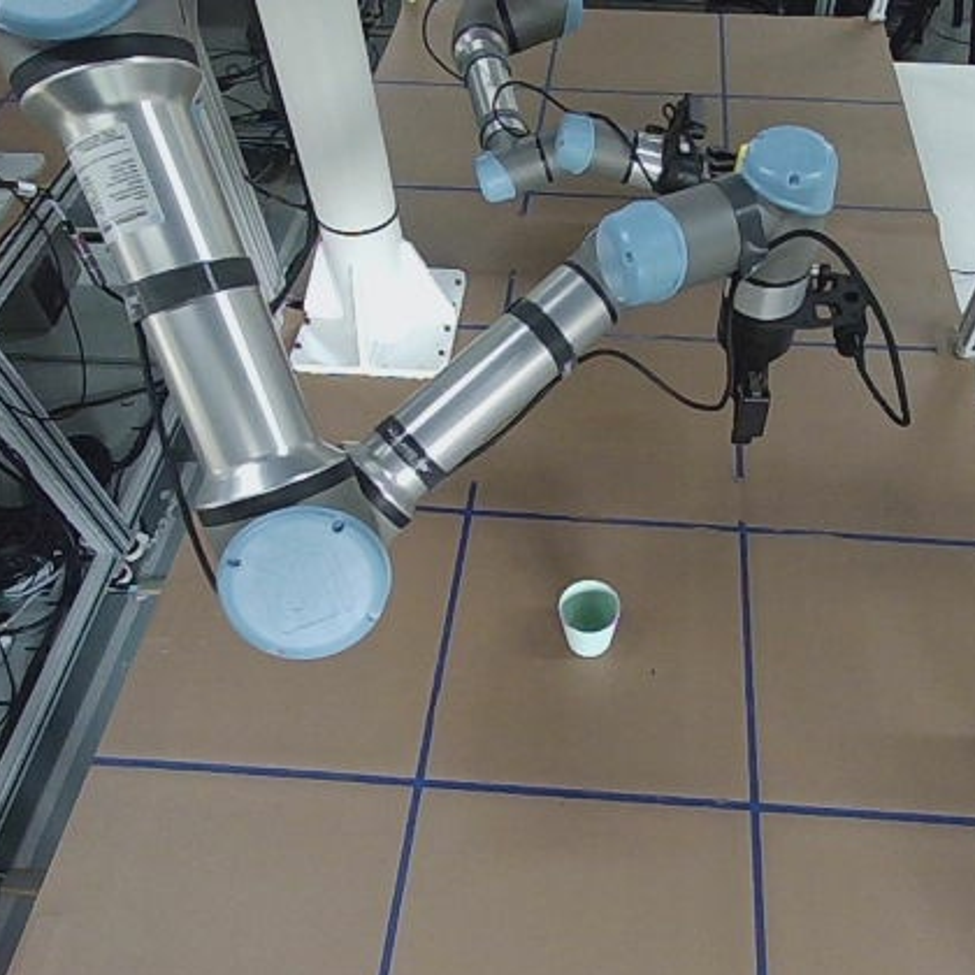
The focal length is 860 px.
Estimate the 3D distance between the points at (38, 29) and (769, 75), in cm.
186.1
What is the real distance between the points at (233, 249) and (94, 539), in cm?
174.1
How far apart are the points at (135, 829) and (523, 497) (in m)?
0.648
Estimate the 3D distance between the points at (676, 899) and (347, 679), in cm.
48.6
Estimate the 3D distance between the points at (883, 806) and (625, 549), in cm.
47.1
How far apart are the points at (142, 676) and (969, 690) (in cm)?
105.9
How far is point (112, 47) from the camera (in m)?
0.519
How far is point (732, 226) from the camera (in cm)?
67.3
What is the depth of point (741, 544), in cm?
122.7
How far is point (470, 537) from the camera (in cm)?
123.0
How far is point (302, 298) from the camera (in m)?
1.458
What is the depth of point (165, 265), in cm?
56.5
